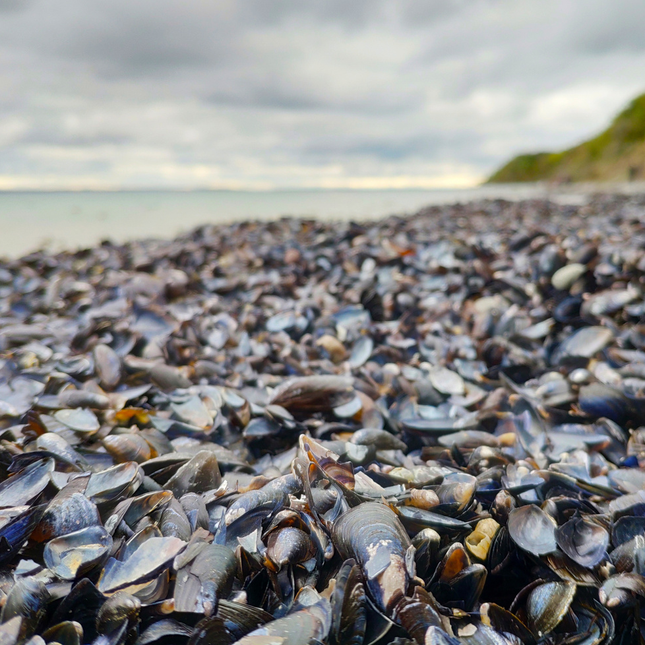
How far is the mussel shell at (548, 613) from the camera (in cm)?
36.0
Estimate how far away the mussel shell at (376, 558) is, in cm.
35.5
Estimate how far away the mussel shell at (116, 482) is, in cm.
41.0
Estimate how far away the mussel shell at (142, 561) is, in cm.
35.2
